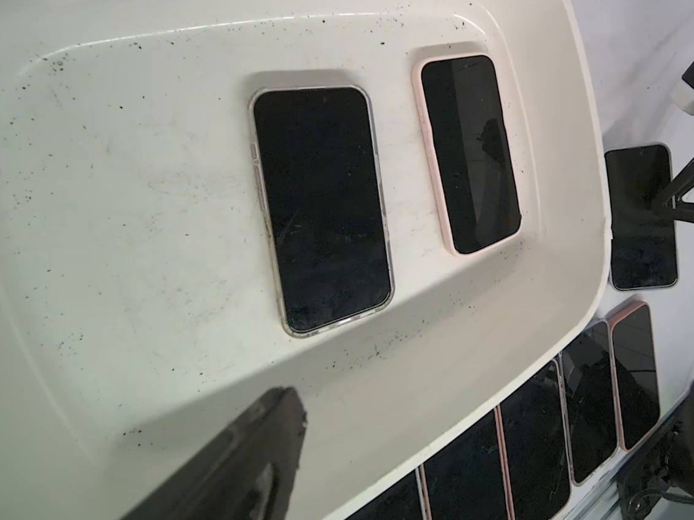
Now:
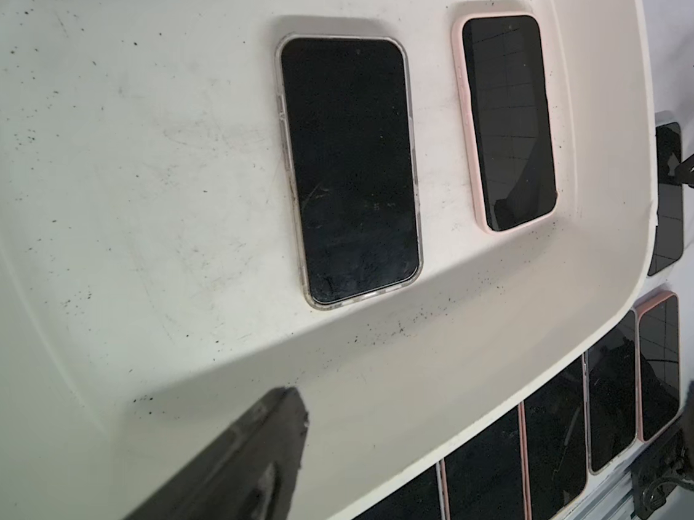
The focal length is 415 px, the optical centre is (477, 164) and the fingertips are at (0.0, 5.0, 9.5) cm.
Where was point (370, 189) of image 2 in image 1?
[341, 222]
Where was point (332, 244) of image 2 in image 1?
[307, 275]
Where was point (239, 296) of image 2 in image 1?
[220, 329]
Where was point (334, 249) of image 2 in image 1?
[309, 281]
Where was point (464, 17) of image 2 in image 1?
[423, 61]
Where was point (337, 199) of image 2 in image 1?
[310, 233]
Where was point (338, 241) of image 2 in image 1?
[312, 273]
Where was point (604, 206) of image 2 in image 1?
[564, 224]
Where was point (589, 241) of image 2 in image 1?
[554, 258]
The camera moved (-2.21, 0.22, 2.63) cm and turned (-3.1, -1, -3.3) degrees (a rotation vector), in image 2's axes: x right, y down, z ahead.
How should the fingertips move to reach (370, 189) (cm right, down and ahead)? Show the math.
In image 1: (341, 222)
Lens distortion: small
Corrected for the turn = (341, 222) rotated by (3.1, 1, 3.3) degrees = (347, 191)
Parallax in x = 347 − 370 = -23 px
Pixels from centre = 347 − 477 = -130 px
Depth = (focal length × move right − pixels from centre × move ahead) ÷ parallax = (415 × (-2.21) − (-130) × 2.63) ÷ (-23) = (-917.15 − (-341.9)) ÷ (-23) = -575.25 ÷ (-23) = 25.0 cm
Right of the camera = (x − centre x) × depth ÷ focal length = (370 − 477) × 25.0 ÷ 415 = -6.4 cm
Down from the camera = (y − centre y) × depth ÷ focal length = (189 − 164) × 25.0 ÷ 415 = 1.5 cm
Offset = (right, down, depth) − fingertips = (-6.4, 1.5, 25.0) − (0.0, 5.0, 9.5) = (-6.4, -3.5, 15.5) cm
Is that point where the fingertips would close? no
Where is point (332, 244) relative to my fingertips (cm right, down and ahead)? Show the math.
In image 1: (307, 275)
Lens distortion: small
Corrected for the turn = (307, 275) rotated by (3.1, 1, 3.3) degrees = (312, 241)
Parallax in x = 312 − 332 = -20 px
Pixels from centre = 312 − 477 = -165 px
Depth = (focal length × move right − pixels from centre × move ahead) ÷ parallax = (415 × (-2.21) − (-165) × 2.63) ÷ (-20) = (-917.15 − (-433.95)) ÷ (-20) = -483.2 ÷ (-20) = 24.2 cm
Right of the camera ≈ -8.4 cm
Down from the camera ≈ 4.3 cm
Offset = (right, down, depth) − fingertips = (-8.4, 4.3, 24.2) − (0.0, 5.0, 9.5) = (-8.4, -0.7, 14.7) cm
Is that point where the fingertips would close? no
